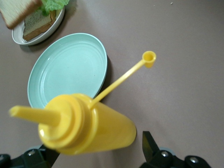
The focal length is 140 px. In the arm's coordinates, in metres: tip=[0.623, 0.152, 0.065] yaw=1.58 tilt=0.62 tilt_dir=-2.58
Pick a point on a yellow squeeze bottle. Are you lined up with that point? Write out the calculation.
Yellow squeeze bottle: at (87, 125)
Going straight down, the gripper lands at: (103, 133)
Error right in the picture ≈ 0.022 m (measured parallel to the ground, though from here the point appears left of the landing spot)
Error up in the picture ≈ 0.002 m
Picture right, in the arm's axes = (cos(yaw), sin(yaw)) = (cos(1.58), sin(1.58)) = (-0.009, 1.000)
Picture up, in the arm's axes = (-sin(yaw), cos(yaw)) = (-1.000, -0.009)
Move = error right × picture right + error up × picture up = 0.022 × (-0.009, 1.000) + 0.002 × (-1.000, -0.009) = (-0.002, 0.022) m
Target = tip + move = (0.623, 0.152) + (-0.002, 0.022) = (0.621, 0.174) m
Distance to move = √((-0.002)² + 0.022²) = 0.022 m
Lined up (within 0.02 m)? 0.022 ≥ 0.02, so no
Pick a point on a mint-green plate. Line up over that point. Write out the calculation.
Mint-green plate: at (66, 70)
Going straight down, the gripper lands at: (103, 133)
Error right in the picture ≈ -0.123 m
Error up in the picture ≈ 0.144 m
Picture right, in the arm's axes = (cos(yaw), sin(yaw)) = (cos(1.58), sin(1.58)) = (-0.009, 1.000)
Picture up, in the arm's axes = (-sin(yaw), cos(yaw)) = (-1.000, -0.009)
Move = error right × picture right + error up × picture up = -0.123 × (-0.009, 1.000) + 0.144 × (-1.000, -0.009) = (-0.143, -0.124) m
Target = tip + move = (0.623, 0.152) + (-0.143, -0.124) = (0.480, 0.028) m
Distance to move = √((-0.143)² + (-0.124)²) = 0.189 m
Lined up to begin with (within 0.02 m)? 0.189 ≥ 0.02, so no
